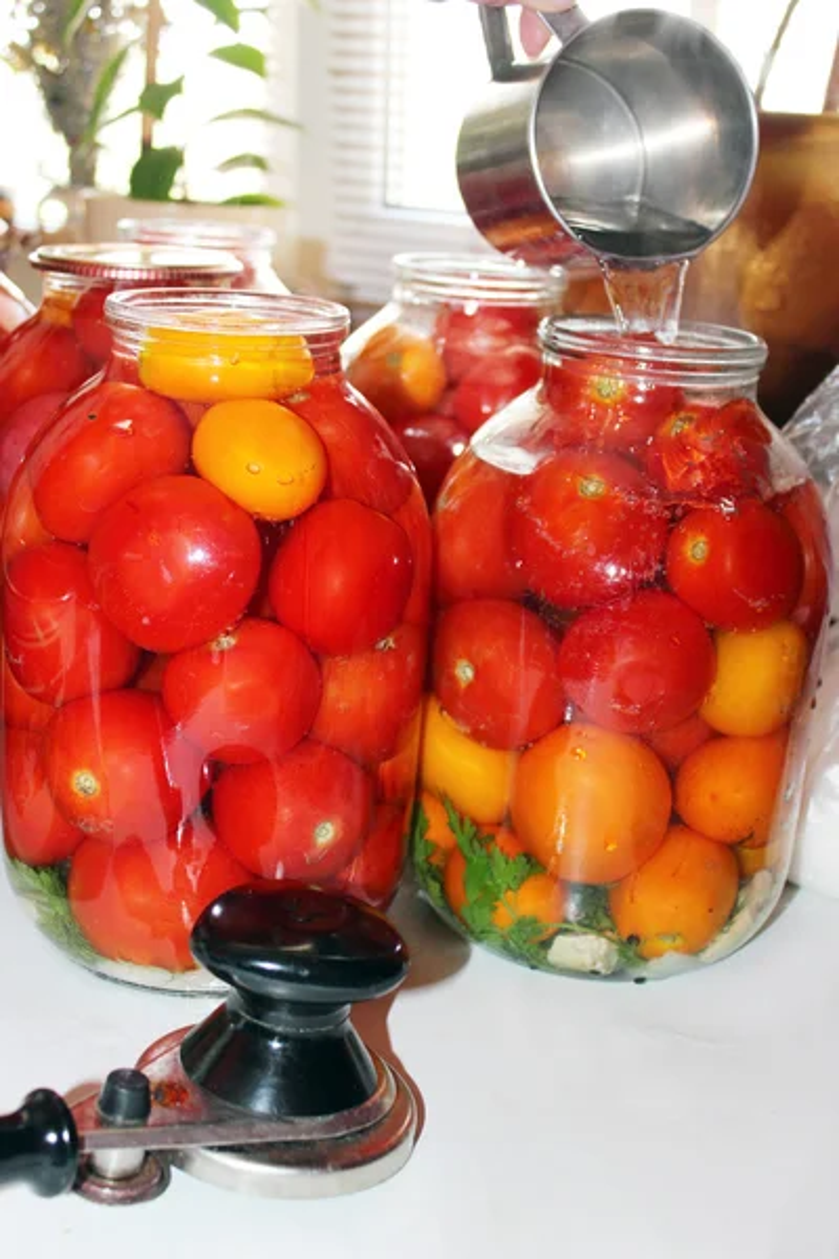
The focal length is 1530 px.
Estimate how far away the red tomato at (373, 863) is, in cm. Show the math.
Opposite edges: (404, 811), (359, 899)
Real size ~ 4.4 cm
Size in the image = sqrt((404 - 359)**2 + (899 - 811)**2) = 99 px
Distance from the camera = focal length * real size / size in the image = 1530 * 4.4 / 99 = 68.0 cm
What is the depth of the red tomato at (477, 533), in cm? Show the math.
Opposite edges: (469, 447), (474, 597)
Real size ~ 6.8 cm
Size in the image = sqrt((474 - 469)**2 + (597 - 447)**2) = 150 px
Distance from the camera = focal length * real size / size in the image = 1530 * 6.8 / 150 = 69.4 cm
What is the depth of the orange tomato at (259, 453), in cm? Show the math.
Opposite edges: (192, 461), (327, 461)
Real size ~ 5.3 cm
Size in the image = 327 - 192 = 135 px
Distance from the camera = focal length * real size / size in the image = 1530 * 5.3 / 135 = 60.1 cm
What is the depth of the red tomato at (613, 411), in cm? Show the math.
Opposite edges: (544, 392), (682, 404)
Real size ~ 6.1 cm
Size in the image = sqrt((682 - 544)**2 + (404 - 392)**2) = 139 px
Distance from the camera = focal length * real size / size in the image = 1530 * 6.1 / 139 = 67.1 cm
